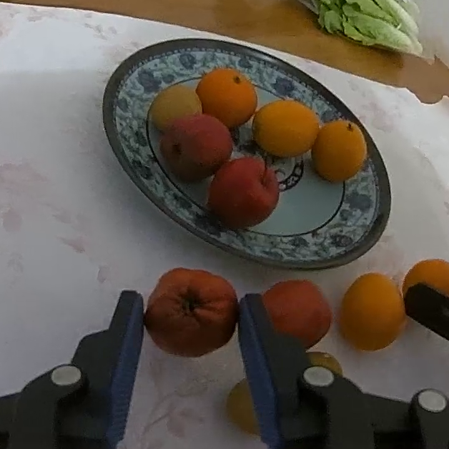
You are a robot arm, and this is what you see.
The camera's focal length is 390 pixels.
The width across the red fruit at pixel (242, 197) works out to 0.030 meters.
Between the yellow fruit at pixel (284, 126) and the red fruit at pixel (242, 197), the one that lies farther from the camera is the yellow fruit.
